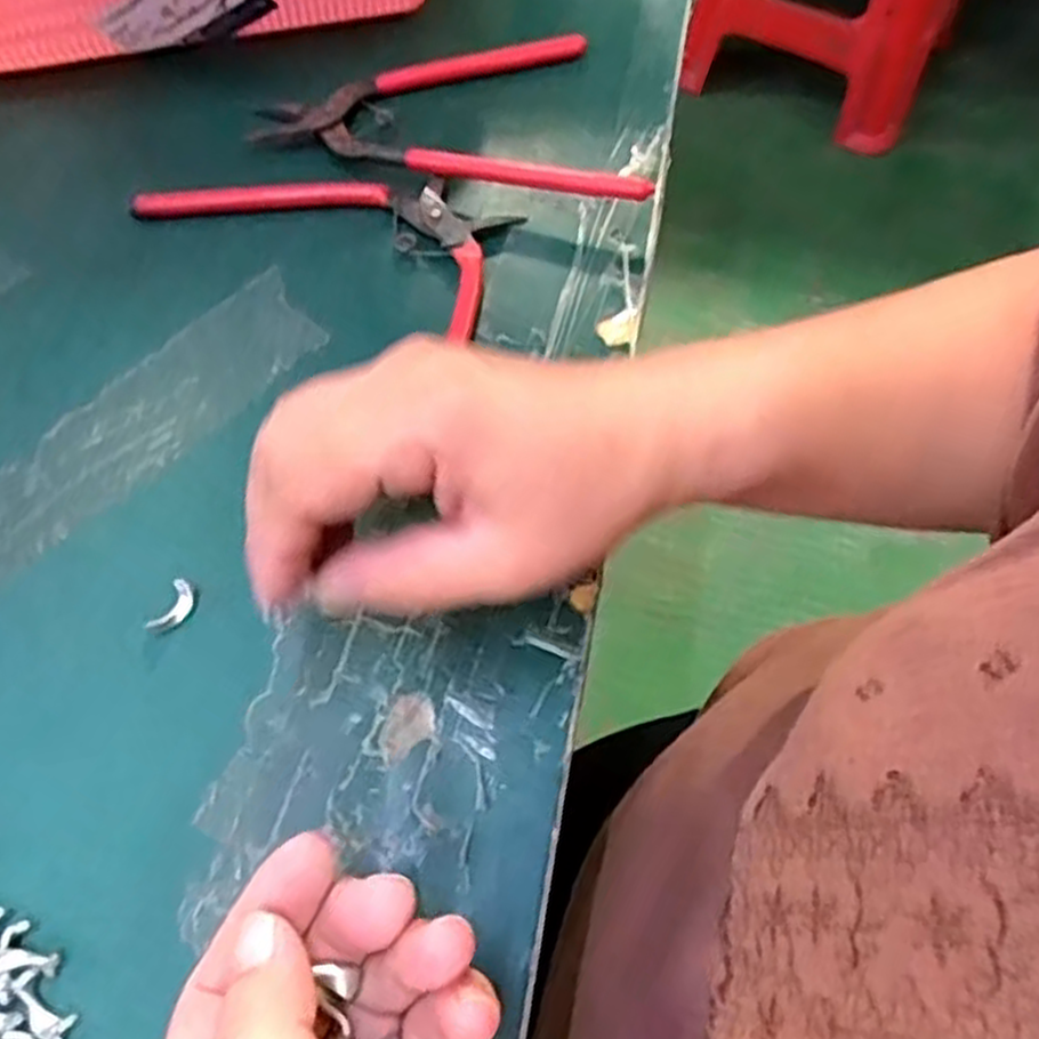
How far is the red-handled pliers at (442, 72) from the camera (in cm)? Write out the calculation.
Opposite edges: (252, 133), (655, 187)
Physical span across the line of sight ≈ 17.2 cm
Span in pixels = √((655 - 252)² + (187 - 133)²) = 407 px
Focal length ≈ 900 px
Distance from the camera = focal length · physical span / span in pixels = 900 · 17.2 / 407 = 38.0 cm
